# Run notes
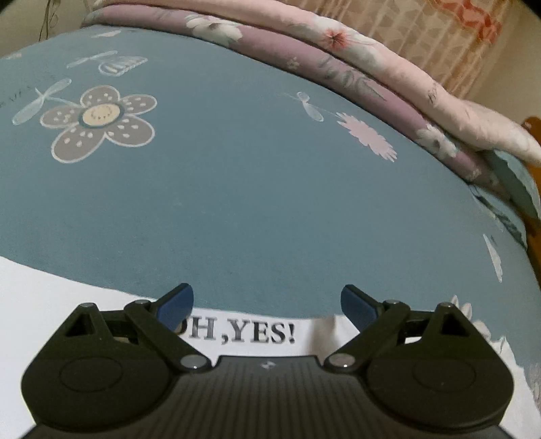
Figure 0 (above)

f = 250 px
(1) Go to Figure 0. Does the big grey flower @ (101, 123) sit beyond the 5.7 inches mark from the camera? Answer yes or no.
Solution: yes
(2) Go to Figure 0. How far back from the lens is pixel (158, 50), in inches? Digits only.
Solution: 17
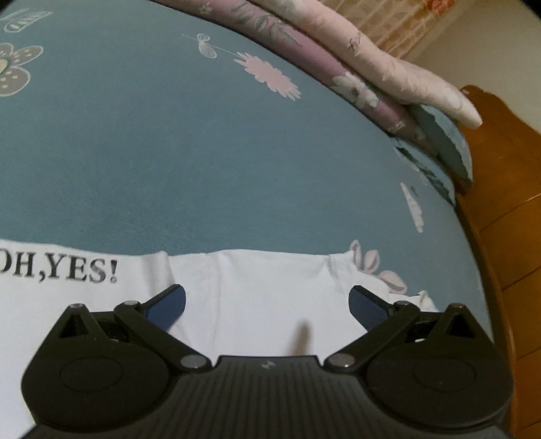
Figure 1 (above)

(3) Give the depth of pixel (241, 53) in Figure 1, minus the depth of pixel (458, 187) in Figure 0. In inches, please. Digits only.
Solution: -5
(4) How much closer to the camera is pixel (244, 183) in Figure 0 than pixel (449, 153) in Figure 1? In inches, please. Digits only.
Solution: 19
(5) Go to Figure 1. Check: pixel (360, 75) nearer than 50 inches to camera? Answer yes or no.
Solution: yes
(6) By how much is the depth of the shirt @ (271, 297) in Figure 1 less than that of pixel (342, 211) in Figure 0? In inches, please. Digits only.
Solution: 3
